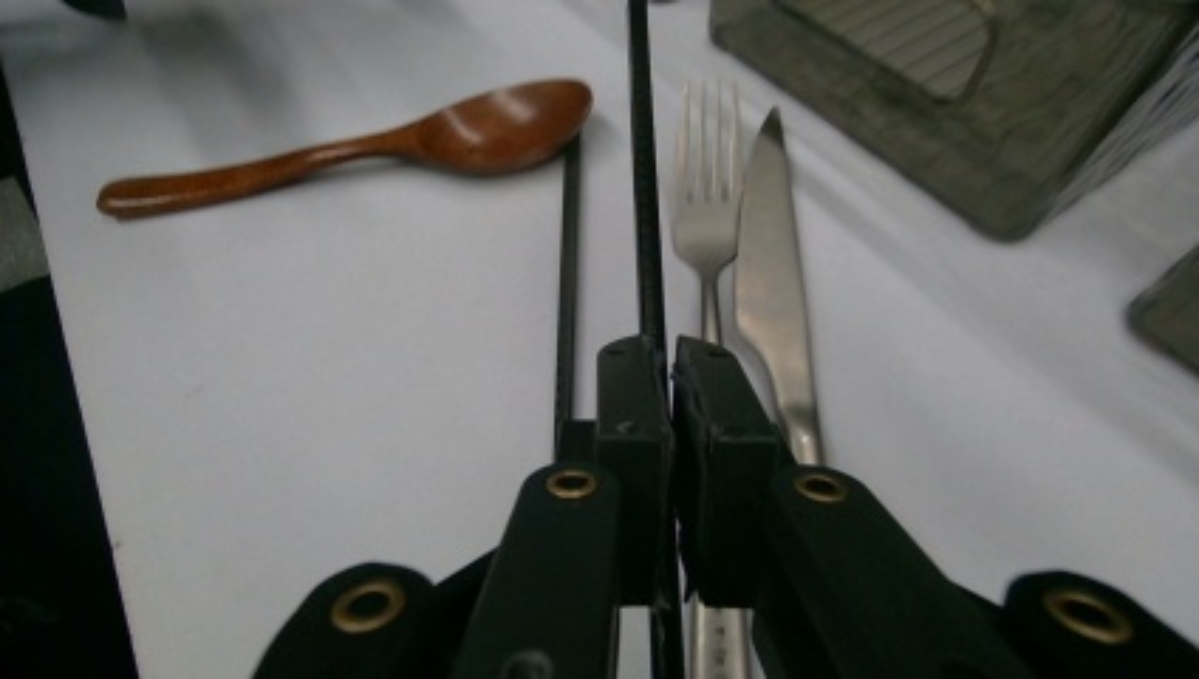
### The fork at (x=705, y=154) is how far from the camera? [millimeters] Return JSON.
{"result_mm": 221}

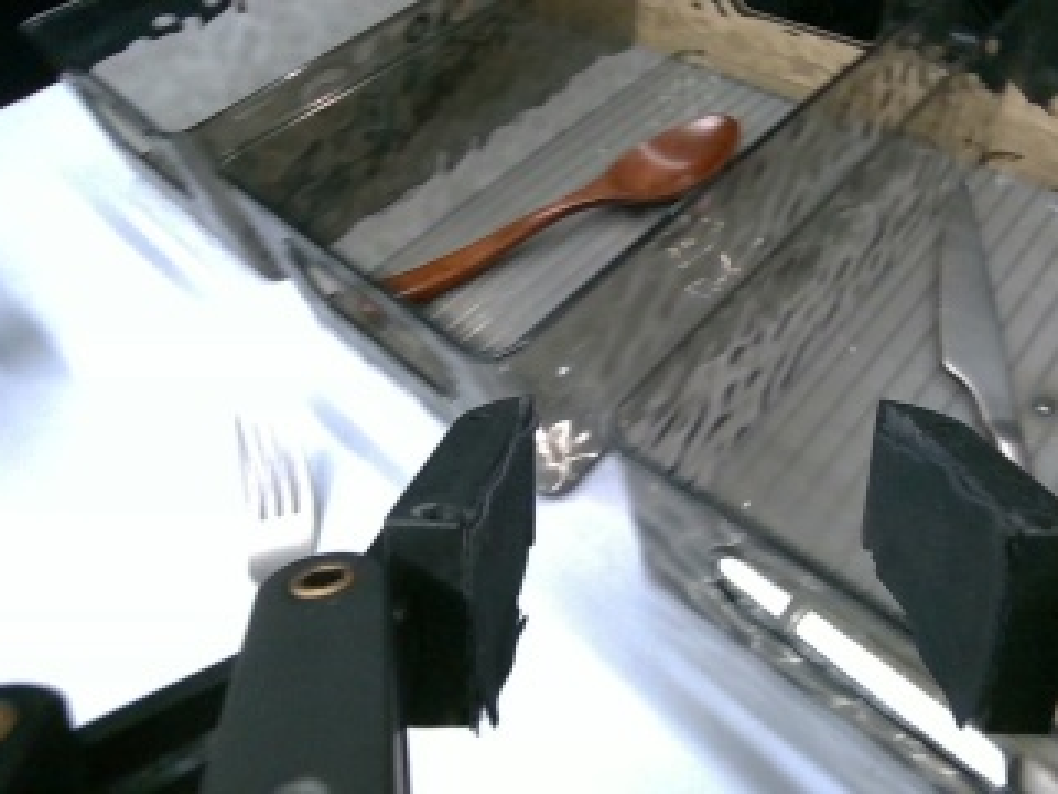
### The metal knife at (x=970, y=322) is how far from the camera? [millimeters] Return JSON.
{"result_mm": 262}

